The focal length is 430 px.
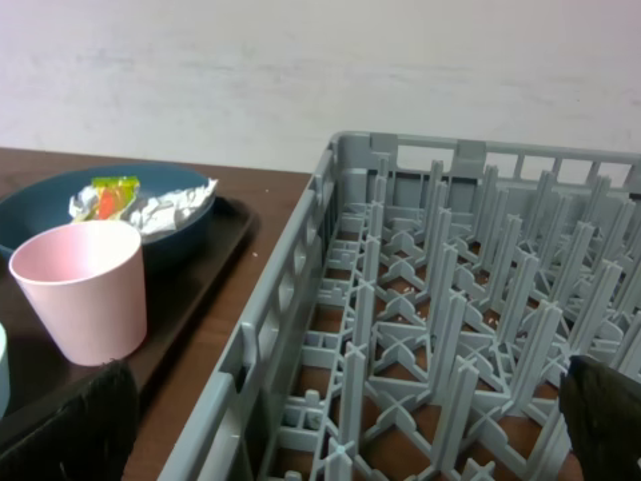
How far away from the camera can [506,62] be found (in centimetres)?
51.1

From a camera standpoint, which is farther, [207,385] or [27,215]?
[27,215]

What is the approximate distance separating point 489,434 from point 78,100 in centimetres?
67.0

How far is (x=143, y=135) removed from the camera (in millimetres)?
646

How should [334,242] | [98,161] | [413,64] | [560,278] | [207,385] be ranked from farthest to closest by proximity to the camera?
[98,161], [413,64], [334,242], [560,278], [207,385]

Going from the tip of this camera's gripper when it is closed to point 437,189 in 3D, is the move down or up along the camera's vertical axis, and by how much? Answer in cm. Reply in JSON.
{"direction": "up", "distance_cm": 8.5}

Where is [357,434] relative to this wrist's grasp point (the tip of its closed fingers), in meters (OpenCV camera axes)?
(0.017, 0.076, 0.150)

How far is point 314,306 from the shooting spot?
13.98 inches

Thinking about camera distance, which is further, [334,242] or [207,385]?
[334,242]

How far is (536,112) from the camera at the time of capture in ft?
1.748

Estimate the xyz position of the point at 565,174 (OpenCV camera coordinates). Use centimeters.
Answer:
(28.8, -7.8, 49.3)

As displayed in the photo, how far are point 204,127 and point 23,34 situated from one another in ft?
0.881

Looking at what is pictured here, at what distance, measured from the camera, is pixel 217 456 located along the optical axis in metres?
0.173

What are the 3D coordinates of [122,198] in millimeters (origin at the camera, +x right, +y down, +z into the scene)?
(-202, -43, 452)

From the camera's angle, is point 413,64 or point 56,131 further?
point 56,131

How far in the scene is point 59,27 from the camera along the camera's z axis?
0.587m

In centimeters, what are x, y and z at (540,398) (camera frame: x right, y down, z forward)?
(14.3, 10.3, 27.4)

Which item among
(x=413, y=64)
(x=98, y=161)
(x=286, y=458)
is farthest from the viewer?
(x=98, y=161)

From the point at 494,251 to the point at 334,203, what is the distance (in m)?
0.168

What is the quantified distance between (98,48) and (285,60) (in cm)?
25.8

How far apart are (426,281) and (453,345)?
0.114 meters

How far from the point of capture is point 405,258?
43.0 centimetres

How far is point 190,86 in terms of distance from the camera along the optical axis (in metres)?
0.596

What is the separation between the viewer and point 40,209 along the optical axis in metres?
0.455

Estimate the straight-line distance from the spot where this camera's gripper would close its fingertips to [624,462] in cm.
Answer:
5.5

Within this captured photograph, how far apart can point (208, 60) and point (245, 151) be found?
128 mm

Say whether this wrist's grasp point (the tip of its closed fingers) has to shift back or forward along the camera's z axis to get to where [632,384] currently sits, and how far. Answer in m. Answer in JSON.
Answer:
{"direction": "back", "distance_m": 0.019}
